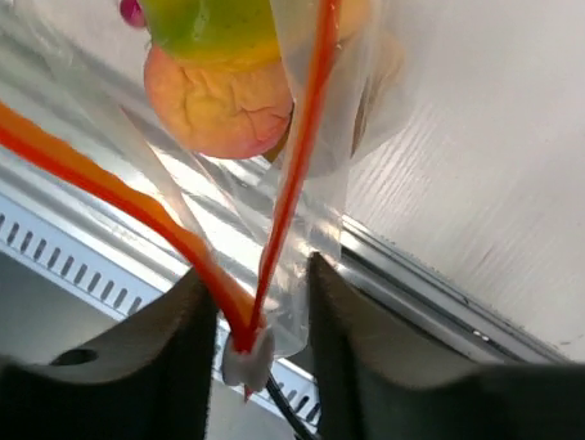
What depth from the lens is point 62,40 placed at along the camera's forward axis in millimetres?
326

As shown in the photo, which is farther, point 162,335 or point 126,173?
point 126,173

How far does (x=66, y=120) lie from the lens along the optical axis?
337 millimetres

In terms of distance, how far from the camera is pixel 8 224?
35.8 centimetres

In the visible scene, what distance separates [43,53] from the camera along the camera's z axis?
1.075ft

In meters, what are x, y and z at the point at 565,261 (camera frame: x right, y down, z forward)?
(0.185, 0.029, 0.350)

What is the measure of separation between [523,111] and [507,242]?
8.7 centimetres

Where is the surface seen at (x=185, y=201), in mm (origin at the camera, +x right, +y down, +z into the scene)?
(-74, -13, 346)

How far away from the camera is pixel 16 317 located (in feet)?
1.237

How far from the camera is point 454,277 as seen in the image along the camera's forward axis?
0.356 meters

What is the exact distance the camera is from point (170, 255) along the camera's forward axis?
14.15 inches

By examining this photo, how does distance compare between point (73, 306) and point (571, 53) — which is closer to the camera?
point (571, 53)

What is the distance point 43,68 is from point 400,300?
0.963 feet

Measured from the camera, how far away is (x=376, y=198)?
1.128ft

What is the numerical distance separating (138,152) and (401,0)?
0.195m

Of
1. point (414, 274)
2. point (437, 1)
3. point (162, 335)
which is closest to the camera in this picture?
point (162, 335)

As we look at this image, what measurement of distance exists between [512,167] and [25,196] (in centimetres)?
33.7
